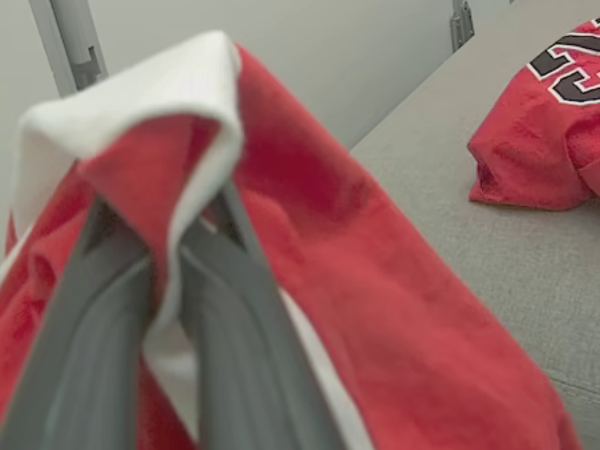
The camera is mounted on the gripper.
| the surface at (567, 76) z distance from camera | 51.0 cm |
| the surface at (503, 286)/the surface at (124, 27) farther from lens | the surface at (124, 27) |
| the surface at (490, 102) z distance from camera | 69.2 cm |
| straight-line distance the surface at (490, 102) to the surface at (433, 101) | 6.8 cm |
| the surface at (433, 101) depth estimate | 74.0 cm |
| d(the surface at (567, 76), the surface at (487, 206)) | 11.5 cm |
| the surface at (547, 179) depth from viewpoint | 50.5 cm |
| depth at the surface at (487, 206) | 54.6 cm |
